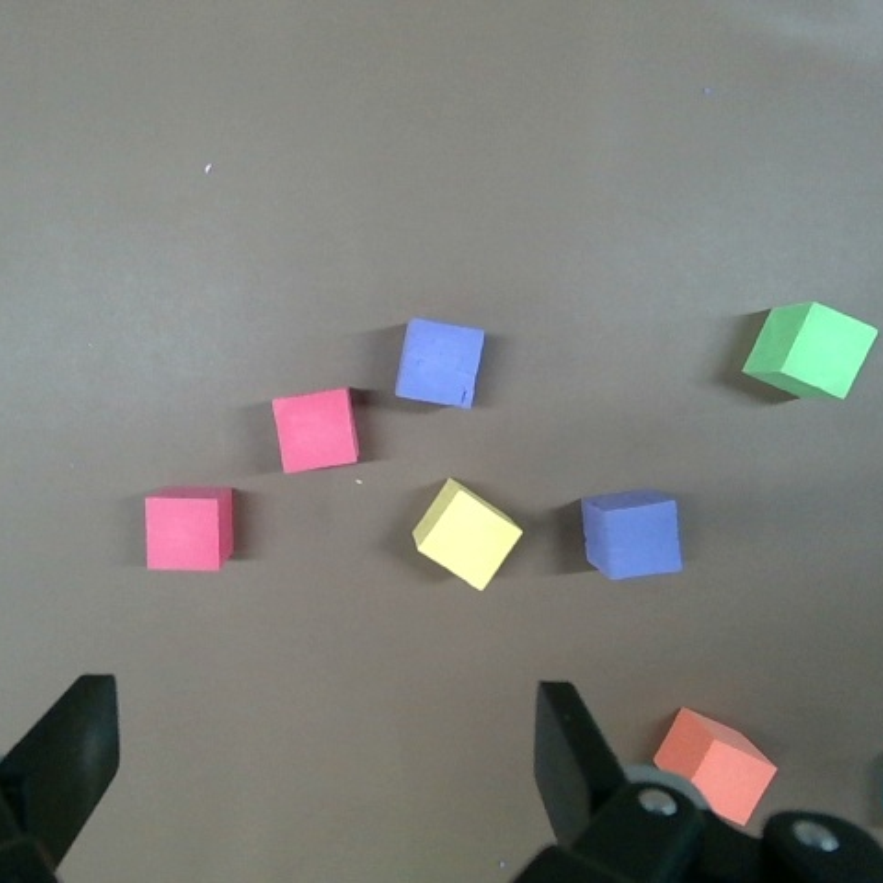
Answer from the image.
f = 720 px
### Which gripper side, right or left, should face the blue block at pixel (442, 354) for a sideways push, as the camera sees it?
Right

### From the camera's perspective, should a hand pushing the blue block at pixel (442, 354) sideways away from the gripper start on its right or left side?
Left

